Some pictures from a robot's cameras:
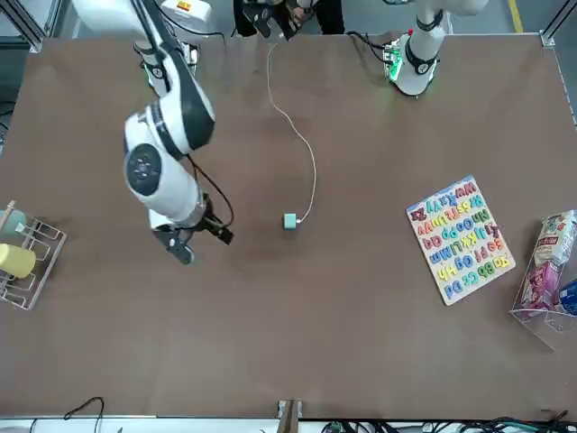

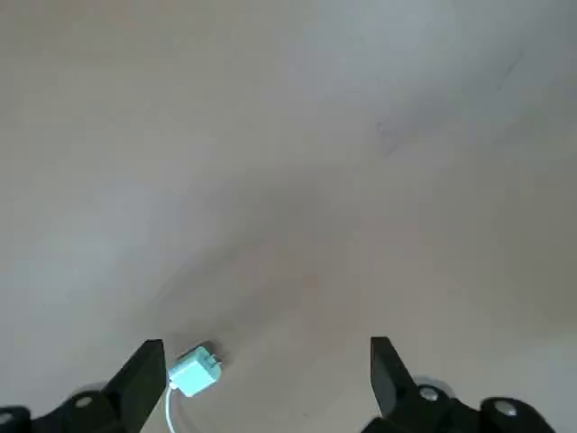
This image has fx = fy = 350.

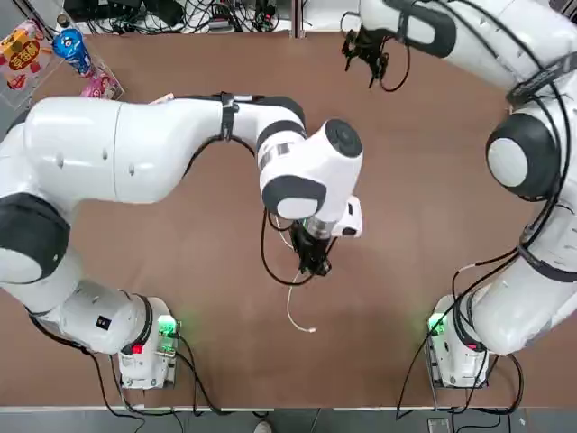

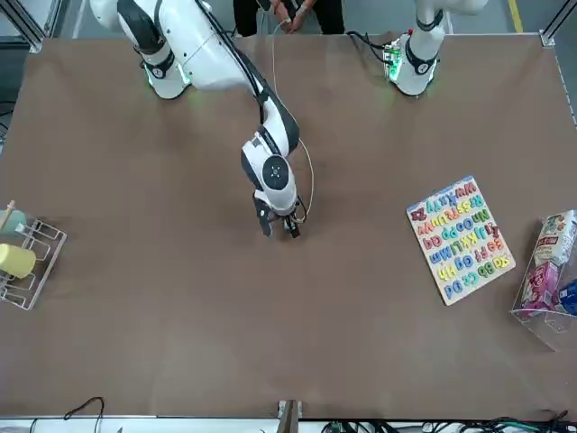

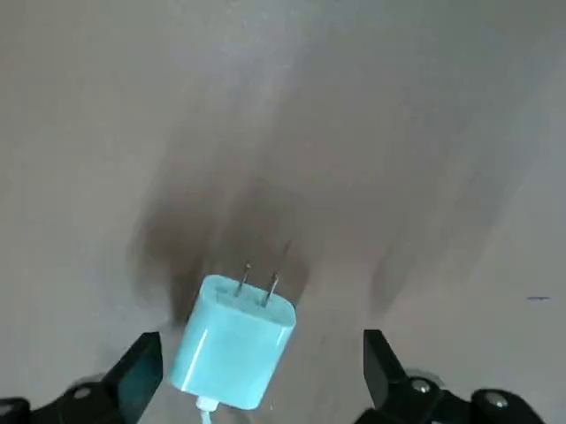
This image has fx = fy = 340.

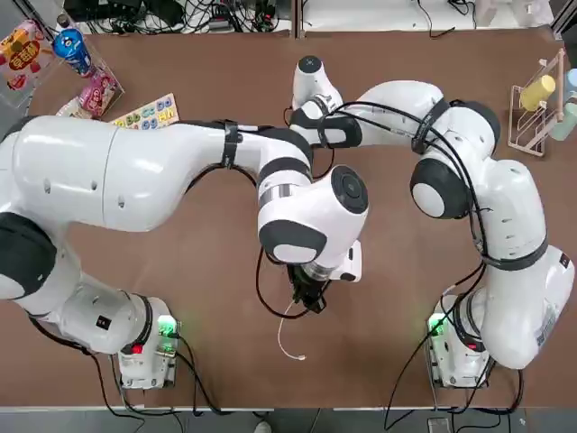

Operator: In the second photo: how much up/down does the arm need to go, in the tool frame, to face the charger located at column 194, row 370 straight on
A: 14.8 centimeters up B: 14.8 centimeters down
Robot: B: 14.8 centimeters down
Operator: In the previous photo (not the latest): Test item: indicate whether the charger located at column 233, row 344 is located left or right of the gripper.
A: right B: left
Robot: B: left
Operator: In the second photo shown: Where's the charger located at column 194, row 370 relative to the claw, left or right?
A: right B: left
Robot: B: left
